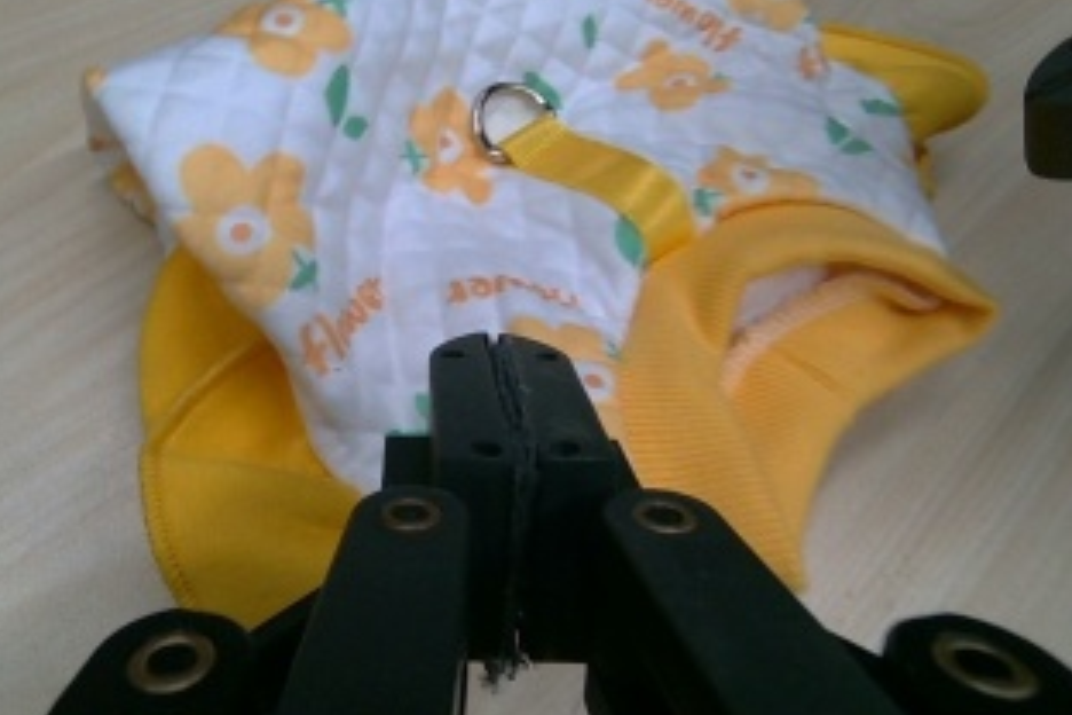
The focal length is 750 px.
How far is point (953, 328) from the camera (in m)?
0.172
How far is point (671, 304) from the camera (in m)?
0.155
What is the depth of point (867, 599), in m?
0.168
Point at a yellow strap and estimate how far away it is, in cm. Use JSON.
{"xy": [558, 156], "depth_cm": 18.1}
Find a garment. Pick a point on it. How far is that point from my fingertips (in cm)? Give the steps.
Where the fingertips would meet: at (493, 410), depth ≈ 11.4 cm
Garment: at (740, 307), depth ≈ 16.0 cm
Ahead = object depth - fingertip depth = 16.0 - 11.4 = 4.6 cm
Right of the fingertips ≈ 5.7 cm
Down from the fingertips ≈ -1.9 cm
Straight-line distance = √(ahead² + right² + down²) = √(4.6² + 5.7² + (-1.9)²) = 7.6 cm
